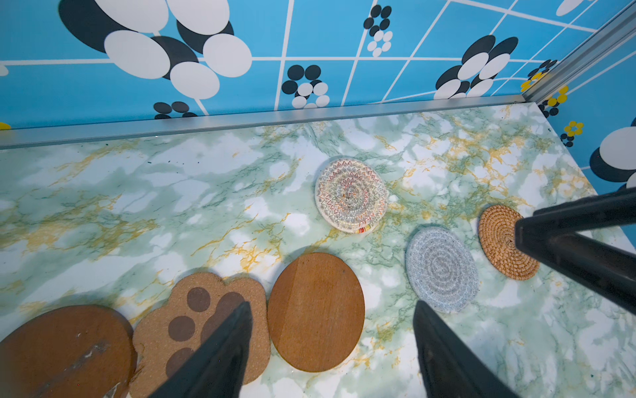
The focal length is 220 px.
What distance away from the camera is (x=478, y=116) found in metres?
0.454

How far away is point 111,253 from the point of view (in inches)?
9.22

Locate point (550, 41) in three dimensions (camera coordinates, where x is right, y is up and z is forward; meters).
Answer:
(0.429, 0.264, 0.430)

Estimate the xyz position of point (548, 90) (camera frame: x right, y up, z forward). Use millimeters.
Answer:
(516, 212, 522)

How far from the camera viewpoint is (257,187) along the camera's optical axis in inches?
11.65

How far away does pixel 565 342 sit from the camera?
1.013 feet

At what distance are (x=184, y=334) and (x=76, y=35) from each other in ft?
0.969

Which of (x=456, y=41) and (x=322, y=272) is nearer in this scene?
(x=322, y=272)

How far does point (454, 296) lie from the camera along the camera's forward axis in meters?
0.293

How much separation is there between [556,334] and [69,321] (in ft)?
1.858

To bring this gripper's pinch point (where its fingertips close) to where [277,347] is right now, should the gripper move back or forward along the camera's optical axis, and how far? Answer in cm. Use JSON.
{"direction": "forward", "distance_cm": 13.3}

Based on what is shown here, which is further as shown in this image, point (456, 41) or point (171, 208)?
point (456, 41)

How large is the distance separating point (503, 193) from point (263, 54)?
0.438 metres

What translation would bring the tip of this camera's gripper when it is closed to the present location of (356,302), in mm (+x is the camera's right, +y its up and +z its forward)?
(33, -76, 165)

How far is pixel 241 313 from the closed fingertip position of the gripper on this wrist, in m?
0.035

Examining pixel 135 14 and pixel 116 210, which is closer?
pixel 135 14

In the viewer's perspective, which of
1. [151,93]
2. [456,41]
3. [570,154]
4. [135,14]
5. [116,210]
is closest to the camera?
[135,14]

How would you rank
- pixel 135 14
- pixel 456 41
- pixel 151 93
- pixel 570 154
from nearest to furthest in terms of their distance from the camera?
1. pixel 135 14
2. pixel 151 93
3. pixel 456 41
4. pixel 570 154

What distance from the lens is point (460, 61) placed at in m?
0.410

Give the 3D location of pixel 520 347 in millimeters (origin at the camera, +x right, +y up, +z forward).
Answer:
(252, -198, 292)

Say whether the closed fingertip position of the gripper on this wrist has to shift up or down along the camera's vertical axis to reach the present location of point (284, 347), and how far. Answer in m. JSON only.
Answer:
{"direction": "down", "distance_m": 0.105}

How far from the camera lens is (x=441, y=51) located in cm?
37.6

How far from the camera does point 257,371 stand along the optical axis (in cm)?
22.1

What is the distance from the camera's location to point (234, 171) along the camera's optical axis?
0.974ft

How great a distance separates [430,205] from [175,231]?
346mm

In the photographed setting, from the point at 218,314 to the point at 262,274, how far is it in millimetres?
55

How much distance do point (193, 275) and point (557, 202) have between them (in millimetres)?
597
